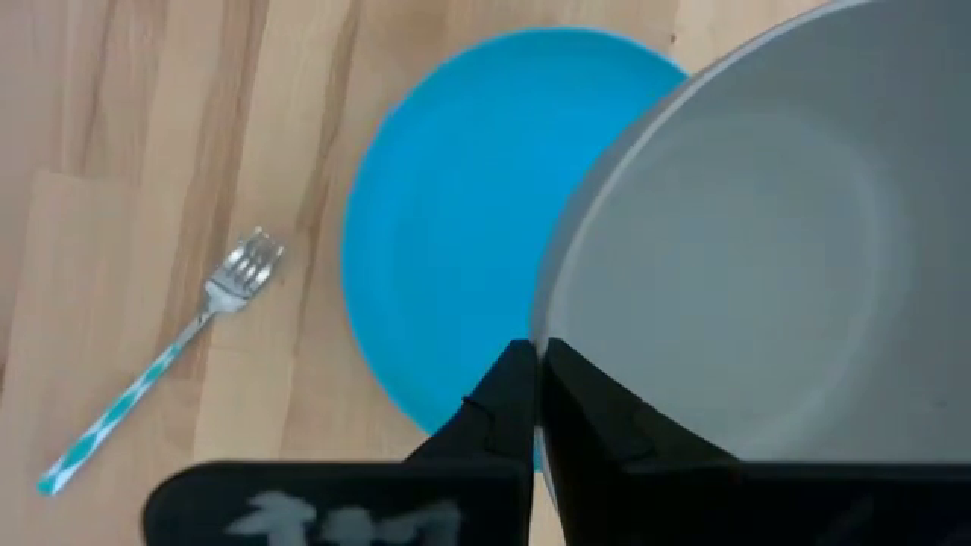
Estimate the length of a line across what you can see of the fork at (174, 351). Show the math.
Actual span ~ 16.5 cm
Endpoints: (50, 495), (272, 240)
Span in the image = sqrt((272 - 50)**2 + (495 - 240)**2) = 338 px
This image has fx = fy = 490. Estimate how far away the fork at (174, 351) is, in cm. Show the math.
Depth = focal length * actual span / span in the image = 490 * 16.5 / 338 = 23.9 cm
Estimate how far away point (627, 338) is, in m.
0.149
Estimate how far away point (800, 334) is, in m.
0.164
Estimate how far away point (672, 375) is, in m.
0.157
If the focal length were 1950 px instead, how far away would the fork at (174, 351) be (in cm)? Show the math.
Depth = focal length * actual span / span in the image = 1950 * 16.5 / 338 = 95.2 cm
